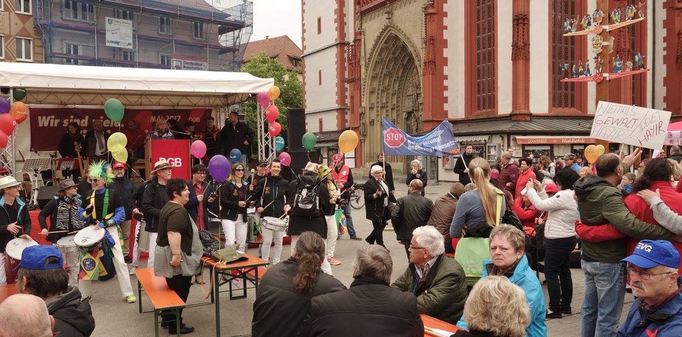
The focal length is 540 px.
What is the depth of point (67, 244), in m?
7.516
